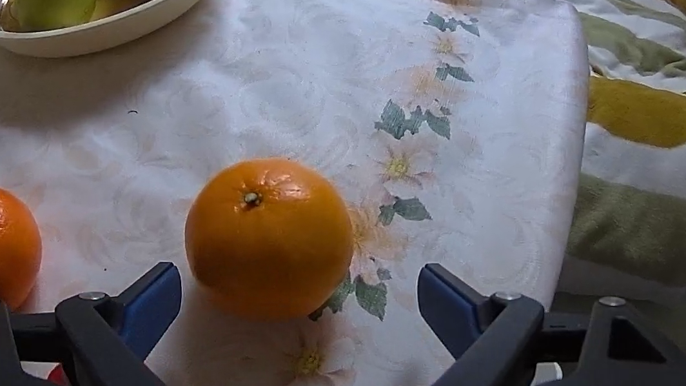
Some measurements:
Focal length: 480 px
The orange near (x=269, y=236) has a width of 5.3 cm.
